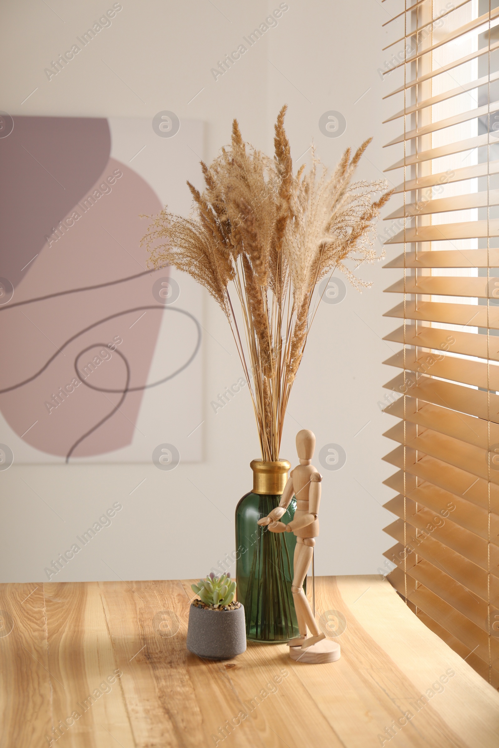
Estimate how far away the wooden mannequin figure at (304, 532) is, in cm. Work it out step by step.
Endpoints: (299, 431), (323, 662)
Actual size ≈ 37.9 cm
Size in the image = √((323 − 299)² + (662 − 431)²) = 232 px
Focal length ≈ 670 px
Depth = focal length × actual size / size in the image = 670 × 37.9 / 232 = 109.5 cm
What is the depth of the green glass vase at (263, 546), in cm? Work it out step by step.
Endpoints: (261, 459), (268, 641)
Actual size ≈ 31.6 cm
Size in the image = √((268 − 261)² + (641 − 459)²) = 182 px
Depth = focal length × actual size / size in the image = 670 × 31.6 / 182 = 116.3 cm
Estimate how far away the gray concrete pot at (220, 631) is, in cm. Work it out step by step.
Endpoints: (187, 631), (245, 631)
Actual size ≈ 9.2 cm
Size in the image = 245 − 187 = 58 px
Depth = focal length × actual size / size in the image = 670 × 9.2 / 58 = 106.3 cm
